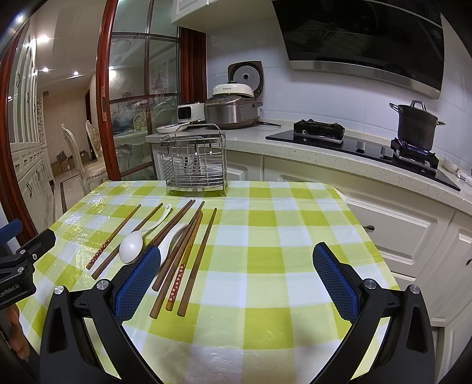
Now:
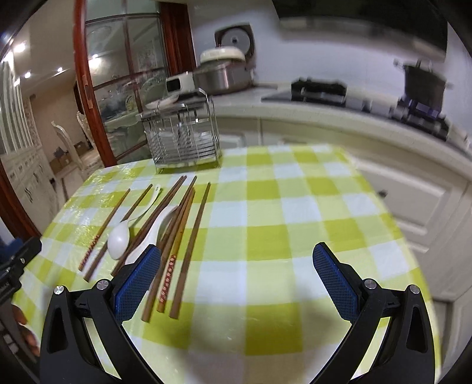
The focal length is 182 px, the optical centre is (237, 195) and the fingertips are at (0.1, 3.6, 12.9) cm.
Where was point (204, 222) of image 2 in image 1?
[210, 240]
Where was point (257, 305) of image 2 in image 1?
[254, 308]
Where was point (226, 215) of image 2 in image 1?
[230, 236]
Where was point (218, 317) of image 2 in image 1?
[220, 316]
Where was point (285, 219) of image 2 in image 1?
[281, 242]
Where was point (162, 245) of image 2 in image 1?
[172, 255]
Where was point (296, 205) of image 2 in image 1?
[291, 232]
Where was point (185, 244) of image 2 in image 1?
[193, 256]
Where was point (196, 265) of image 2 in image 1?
[202, 273]
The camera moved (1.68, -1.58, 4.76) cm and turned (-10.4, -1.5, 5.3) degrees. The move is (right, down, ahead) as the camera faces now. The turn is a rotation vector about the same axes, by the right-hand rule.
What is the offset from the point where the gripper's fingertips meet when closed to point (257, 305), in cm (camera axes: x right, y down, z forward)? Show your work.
Match in image 1: (254, 308)
Lens distortion: noticeable, but triangulation still works here
With the camera's turn undone = (254, 308) rotated by (10.4, 1.5, -5.3) degrees = (265, 265)
Shift in y = 265 − 305 = -40 px
Pixels from centre = 265 − 195 = 70 px
Depth = (focal length × move down − pixels from centre × move ahead) / shift = (182 × (-1.58) − 70 × 4.76) / (-40) = (-287.56 − 333.2) / (-40) = -620.76 / (-40) = 15.5 cm
Right of the camera ≈ 2.0 cm
Down from the camera ≈ 10.9 cm
From the fingertips = (right, down, depth) − fingertips = (2.0, 10.9, 15.5) − (0.1, 3.6, 12.9) = (1.9, 7.3, 2.6) cm
Is that point where the fingertips would close? no
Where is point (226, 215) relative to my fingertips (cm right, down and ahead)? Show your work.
Match in image 1: (230, 236)
Lens distortion: small
With the camera's turn undone = (230, 236) rotated by (10.4, 1.5, -5.3) degrees = (237, 203)
Shift in y = 203 − 215 = -12 px
Pixels from centre = 203 − 195 = 8 px
Depth = (focal length × move down − pixels from centre × move ahead) / shift = (182 × (-1.58) − 8 × 4.76) / (-12) = (-287.56 − 38.08) / (-12) = -325.64 / (-12) = 27.1 cm
Right of the camera = (x − centre x) × depth / focal length = (226 − 237) × 27.1 / 182 = -1.6 cm
Down from the camera = (y − centre y) × depth / focal length = (215 − 195) × 27.1 / 182 = 3.0 cm
From the fingertips = (right, down, depth) − fingertips = (-1.6, 3.0, 27.1) − (0.1, 3.6, 12.9) = (-1.7, -0.6, 14.2) cm
Is that point where the fingertips would close? no
